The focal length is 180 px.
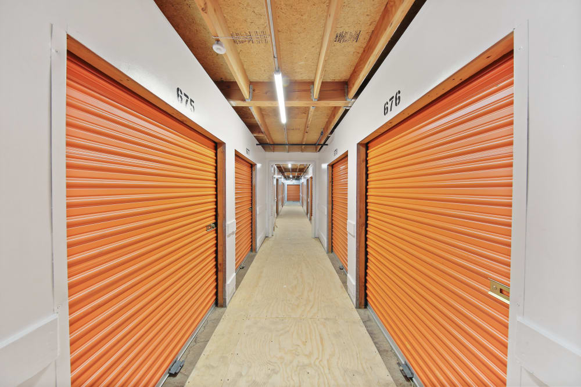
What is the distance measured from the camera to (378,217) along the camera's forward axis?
215 centimetres

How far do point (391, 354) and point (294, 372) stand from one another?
95 cm

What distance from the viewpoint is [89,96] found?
962mm

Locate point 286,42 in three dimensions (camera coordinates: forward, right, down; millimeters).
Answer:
(1840, -43, -1502)

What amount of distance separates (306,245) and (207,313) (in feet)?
10.2

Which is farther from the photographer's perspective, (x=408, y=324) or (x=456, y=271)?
(x=408, y=324)

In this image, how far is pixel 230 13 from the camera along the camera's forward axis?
1515 millimetres

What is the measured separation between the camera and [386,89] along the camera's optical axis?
1.69 metres

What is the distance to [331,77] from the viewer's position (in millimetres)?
2477

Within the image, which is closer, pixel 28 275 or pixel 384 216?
pixel 28 275

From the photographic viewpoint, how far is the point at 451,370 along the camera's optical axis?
1171 mm

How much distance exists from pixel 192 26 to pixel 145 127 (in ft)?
3.67

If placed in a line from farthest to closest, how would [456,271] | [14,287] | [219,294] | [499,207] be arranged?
1. [219,294]
2. [456,271]
3. [499,207]
4. [14,287]

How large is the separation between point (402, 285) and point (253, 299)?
6.35 feet

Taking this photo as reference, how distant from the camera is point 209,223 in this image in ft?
7.50

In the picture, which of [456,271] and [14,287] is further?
[456,271]

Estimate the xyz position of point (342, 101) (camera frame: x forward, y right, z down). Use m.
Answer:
(2.56, 0.72, -1.28)

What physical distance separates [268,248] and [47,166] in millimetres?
4372

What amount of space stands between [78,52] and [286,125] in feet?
11.8

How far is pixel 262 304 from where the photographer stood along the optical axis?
2.50 meters

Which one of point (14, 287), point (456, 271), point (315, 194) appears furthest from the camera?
point (315, 194)

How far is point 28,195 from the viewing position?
643 millimetres

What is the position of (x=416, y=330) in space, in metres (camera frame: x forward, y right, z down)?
(1.48, 1.01, 1.10)
